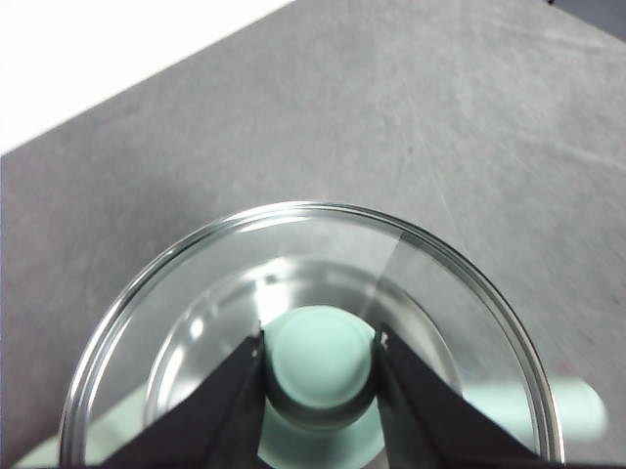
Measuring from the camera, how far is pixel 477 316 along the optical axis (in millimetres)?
168

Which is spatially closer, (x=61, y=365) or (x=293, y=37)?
(x=61, y=365)

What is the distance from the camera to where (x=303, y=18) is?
1.969 ft

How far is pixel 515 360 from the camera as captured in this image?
0.156 meters

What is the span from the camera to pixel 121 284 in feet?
1.274

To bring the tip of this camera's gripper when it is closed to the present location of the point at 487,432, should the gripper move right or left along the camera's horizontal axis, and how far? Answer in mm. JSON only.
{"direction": "right", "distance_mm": 26}

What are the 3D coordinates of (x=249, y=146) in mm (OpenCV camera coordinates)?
(-76, -96, 478)

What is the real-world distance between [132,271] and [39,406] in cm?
12.3

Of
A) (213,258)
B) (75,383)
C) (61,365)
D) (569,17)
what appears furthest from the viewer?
(569,17)

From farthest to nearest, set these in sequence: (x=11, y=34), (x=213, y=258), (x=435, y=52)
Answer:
1. (x=435, y=52)
2. (x=11, y=34)
3. (x=213, y=258)

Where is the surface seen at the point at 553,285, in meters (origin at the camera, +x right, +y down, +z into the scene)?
(0.214, 0.047, 0.411)

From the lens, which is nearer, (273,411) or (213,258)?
(273,411)

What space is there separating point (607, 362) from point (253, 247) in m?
0.348

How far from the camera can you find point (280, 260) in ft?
0.617

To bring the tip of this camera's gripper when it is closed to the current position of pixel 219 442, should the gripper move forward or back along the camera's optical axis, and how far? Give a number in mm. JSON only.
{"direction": "back", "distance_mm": 45}

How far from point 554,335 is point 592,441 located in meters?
0.085

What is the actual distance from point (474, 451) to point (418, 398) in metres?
0.016

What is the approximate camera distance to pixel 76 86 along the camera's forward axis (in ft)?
1.551

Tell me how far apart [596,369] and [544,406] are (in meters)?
0.282

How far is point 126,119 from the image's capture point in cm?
48.7

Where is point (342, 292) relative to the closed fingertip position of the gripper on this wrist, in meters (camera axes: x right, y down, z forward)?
(0.009, -0.004, 0.071)

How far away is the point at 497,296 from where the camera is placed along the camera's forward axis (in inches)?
6.64

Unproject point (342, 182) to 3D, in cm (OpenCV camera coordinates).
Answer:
(2.3, -5.5, 46.0)

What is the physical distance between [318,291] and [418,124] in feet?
1.206

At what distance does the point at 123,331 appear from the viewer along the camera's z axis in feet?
0.511

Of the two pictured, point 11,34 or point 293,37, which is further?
point 293,37

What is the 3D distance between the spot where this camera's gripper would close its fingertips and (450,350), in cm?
6.3
